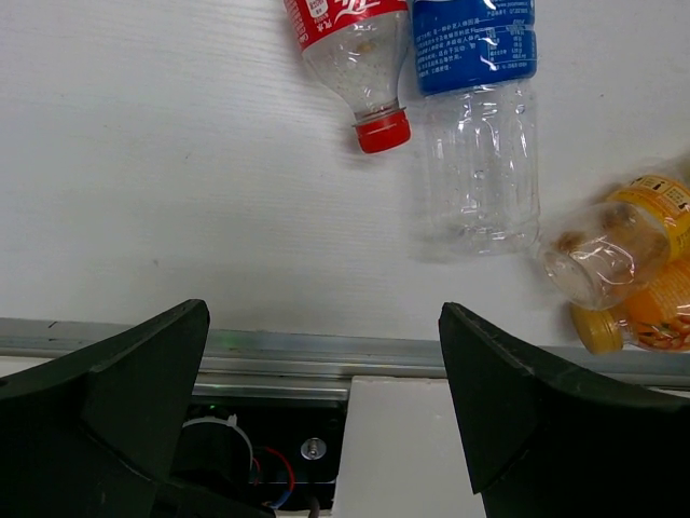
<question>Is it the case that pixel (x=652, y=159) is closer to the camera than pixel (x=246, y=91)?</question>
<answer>No.</answer>
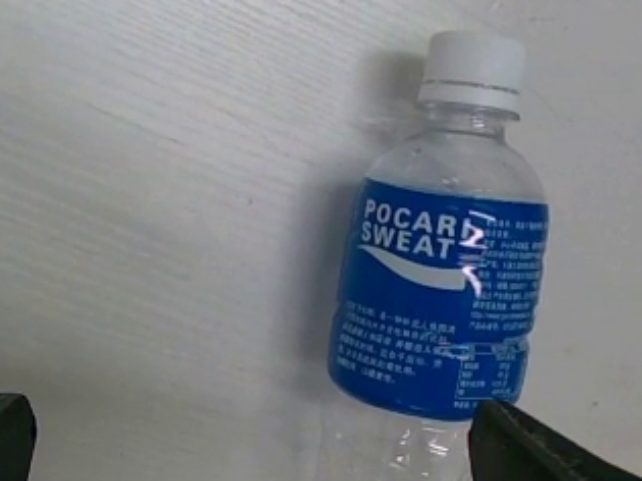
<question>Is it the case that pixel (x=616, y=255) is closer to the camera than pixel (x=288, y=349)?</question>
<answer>No.</answer>
